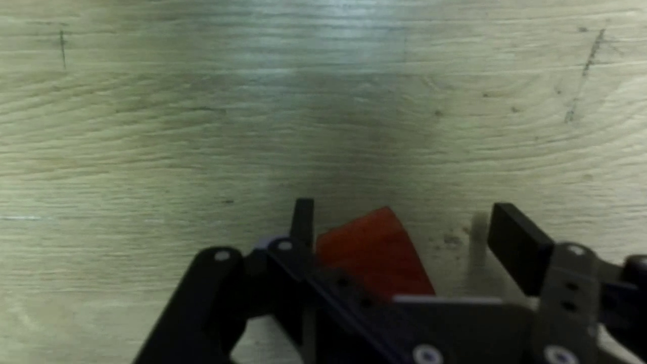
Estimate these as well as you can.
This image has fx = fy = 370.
Prompt: From this vantage point, how far off is the orange block located at (378, 253)?
(A) 15.5 cm (B) 7.1 cm
Response: (A)

Prompt: How much distance separates the camera from the spot at (592, 193)?
(A) 17.9 cm (B) 10.0 cm
Response: (A)

Prompt: Find the real distance, not the image one, between the spot at (592, 193) and the orange block located at (378, 253).
(A) 11.2 cm (B) 5.9 cm
Response: (A)

Prompt: Is it the spot at (614, 76) or the spot at (169, 309) that's farther from the camera?
(A) the spot at (169, 309) (B) the spot at (614, 76)
Response: (B)

Prompt: How far apart, point to point, are the spot at (614, 76) and the spot at (112, 120)?
(A) 23.1 cm (B) 13.4 cm
Response: (A)

